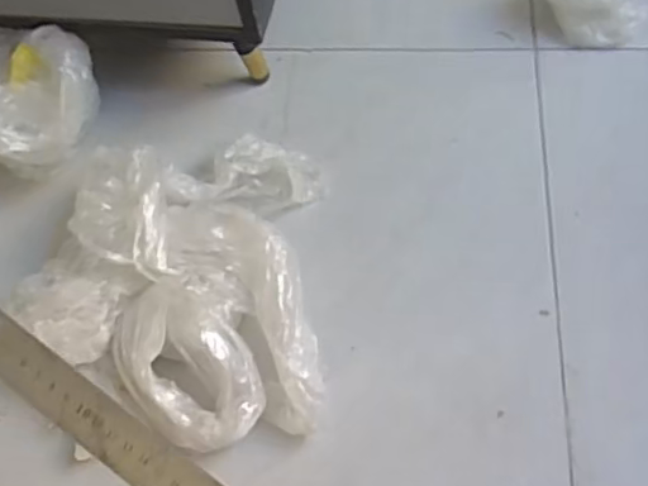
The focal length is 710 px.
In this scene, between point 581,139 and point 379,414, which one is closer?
point 379,414

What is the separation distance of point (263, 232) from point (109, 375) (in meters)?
0.196

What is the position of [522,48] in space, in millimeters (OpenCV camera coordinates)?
(233, -229, 818)

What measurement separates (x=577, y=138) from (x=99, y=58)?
20.74 inches

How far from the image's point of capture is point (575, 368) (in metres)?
0.613

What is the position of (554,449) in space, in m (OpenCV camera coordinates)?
(0.192, 0.172, 0.577)

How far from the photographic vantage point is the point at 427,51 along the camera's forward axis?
829 mm

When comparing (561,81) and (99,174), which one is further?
(561,81)

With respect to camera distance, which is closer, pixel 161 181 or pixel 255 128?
pixel 161 181

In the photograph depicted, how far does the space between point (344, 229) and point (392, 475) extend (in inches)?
9.63

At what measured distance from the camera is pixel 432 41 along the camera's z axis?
0.841 meters

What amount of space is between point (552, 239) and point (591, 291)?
0.063 metres

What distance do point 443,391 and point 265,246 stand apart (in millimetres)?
200

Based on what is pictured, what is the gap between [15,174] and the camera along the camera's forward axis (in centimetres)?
74.0

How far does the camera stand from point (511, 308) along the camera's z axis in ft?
2.108

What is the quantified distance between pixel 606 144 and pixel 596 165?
0.100 feet

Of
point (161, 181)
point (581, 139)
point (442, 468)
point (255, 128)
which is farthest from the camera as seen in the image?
point (255, 128)

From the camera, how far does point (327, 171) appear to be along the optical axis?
0.750m

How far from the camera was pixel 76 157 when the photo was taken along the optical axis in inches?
30.40

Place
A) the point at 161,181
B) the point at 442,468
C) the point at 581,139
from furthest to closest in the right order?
the point at 581,139 → the point at 161,181 → the point at 442,468

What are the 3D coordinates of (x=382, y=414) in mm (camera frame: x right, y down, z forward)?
(51, 149, 612)

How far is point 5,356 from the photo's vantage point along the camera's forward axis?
372 millimetres

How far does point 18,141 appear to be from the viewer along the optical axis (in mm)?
712
